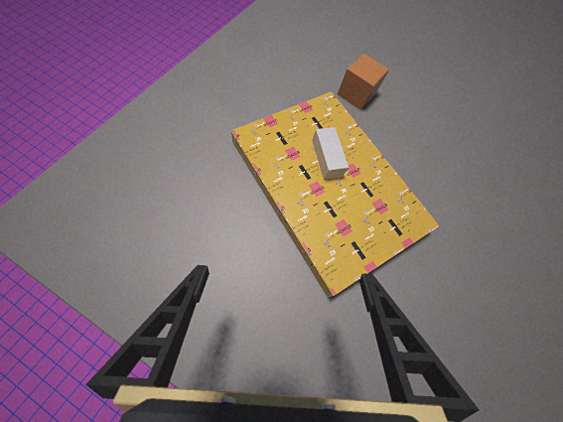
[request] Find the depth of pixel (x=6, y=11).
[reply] ~1302 millimeters.
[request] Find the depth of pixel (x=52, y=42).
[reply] ~1256 millimeters.
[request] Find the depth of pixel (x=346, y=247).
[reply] ~284 millimeters.
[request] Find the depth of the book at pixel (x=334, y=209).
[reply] ~301 millimeters.
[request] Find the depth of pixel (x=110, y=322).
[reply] ~252 millimeters.
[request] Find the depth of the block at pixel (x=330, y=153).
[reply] ~303 millimeters.
